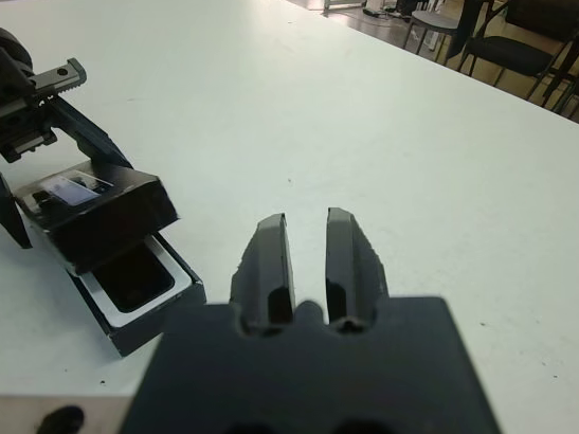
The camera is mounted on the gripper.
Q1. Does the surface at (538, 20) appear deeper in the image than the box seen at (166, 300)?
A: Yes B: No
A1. A

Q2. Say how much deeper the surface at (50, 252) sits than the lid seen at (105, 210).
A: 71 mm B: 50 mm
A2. B

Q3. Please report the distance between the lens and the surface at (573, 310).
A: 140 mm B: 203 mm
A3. B

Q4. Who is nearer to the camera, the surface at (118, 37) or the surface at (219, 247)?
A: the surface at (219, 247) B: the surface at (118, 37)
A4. A

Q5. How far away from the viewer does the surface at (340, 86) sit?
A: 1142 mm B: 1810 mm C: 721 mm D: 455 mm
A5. D

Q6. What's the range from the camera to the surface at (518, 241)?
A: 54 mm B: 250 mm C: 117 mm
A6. B

